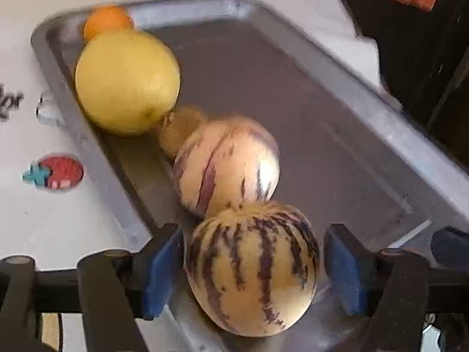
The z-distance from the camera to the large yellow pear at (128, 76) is 22 cm.
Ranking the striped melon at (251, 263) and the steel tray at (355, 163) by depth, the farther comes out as the steel tray.
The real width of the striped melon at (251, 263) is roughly 4 cm.
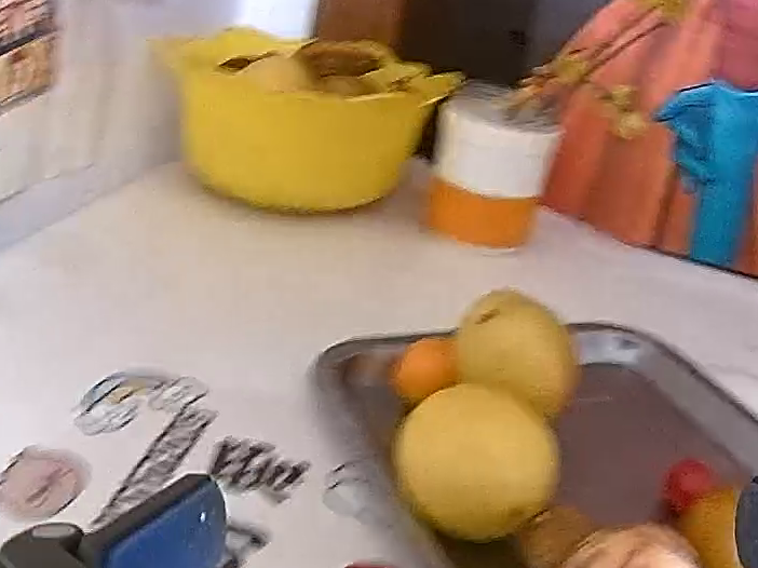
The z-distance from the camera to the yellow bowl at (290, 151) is 50 cm.
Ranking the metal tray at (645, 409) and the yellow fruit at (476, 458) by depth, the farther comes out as the metal tray.
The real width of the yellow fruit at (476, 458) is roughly 6 cm.
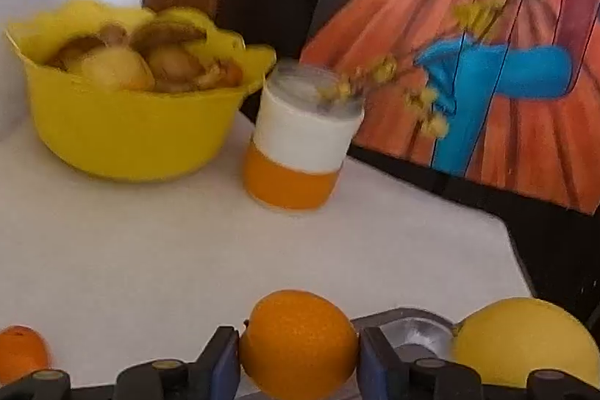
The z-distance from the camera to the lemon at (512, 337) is 18 cm.
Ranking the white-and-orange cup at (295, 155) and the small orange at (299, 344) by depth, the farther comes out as the white-and-orange cup.
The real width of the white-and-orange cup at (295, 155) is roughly 7 cm.
